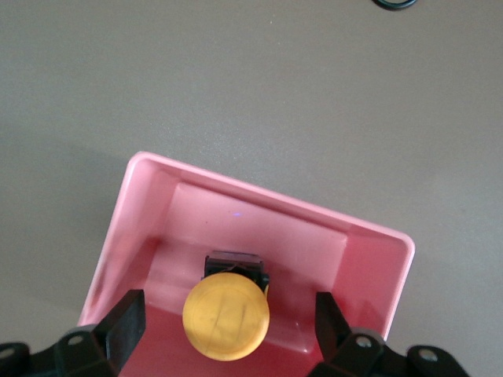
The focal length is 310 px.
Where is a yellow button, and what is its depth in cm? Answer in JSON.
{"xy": [225, 309], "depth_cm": 13.1}
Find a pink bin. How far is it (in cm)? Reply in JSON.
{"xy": [178, 211], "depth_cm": 21.3}
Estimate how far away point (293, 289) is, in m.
0.216
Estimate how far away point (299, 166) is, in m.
0.217
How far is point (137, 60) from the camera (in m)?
0.215
